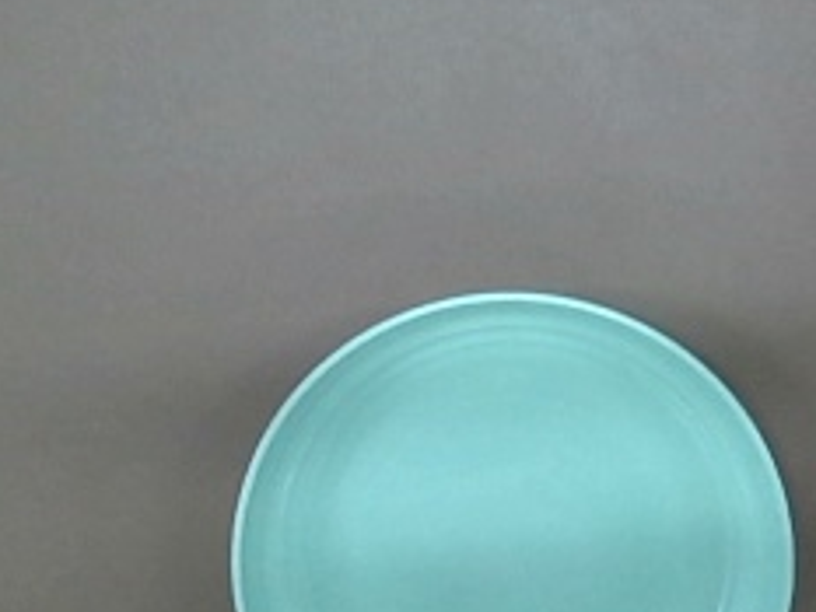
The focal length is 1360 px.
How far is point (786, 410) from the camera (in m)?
0.498
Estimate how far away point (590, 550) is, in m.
0.502
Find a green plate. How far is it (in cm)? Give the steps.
Position in the image: (516, 540)
Endpoints: (232, 563), (793, 563)
Apparent size = 793 − 232 = 561 px
Physical size ≈ 19.8 cm
Distance from the camera = focal length × physical size / apparent size = 1360 × 19.8 / 561 = 48.0 cm
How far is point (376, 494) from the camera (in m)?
0.497
